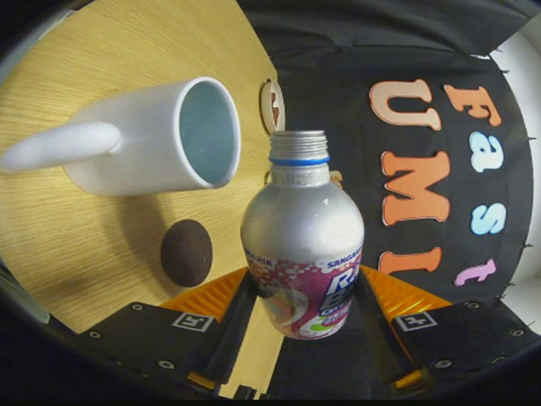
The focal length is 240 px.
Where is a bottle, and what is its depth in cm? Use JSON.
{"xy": [301, 226], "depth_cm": 10.2}
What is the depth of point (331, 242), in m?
0.103
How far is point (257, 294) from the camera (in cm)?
13.3
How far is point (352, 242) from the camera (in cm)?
10.9
